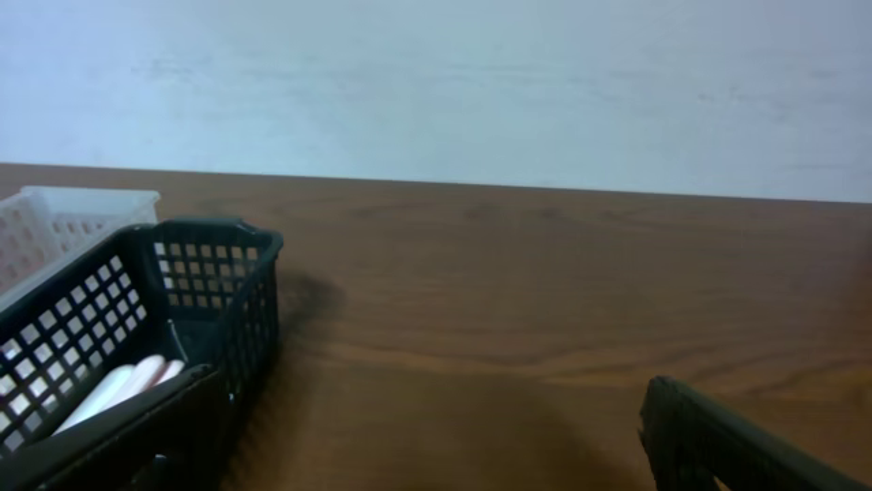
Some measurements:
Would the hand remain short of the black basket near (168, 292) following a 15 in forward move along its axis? No
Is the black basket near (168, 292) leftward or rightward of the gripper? Going by the photo, left.
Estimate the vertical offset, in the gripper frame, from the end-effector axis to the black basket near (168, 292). Move the gripper 4.1 in down.
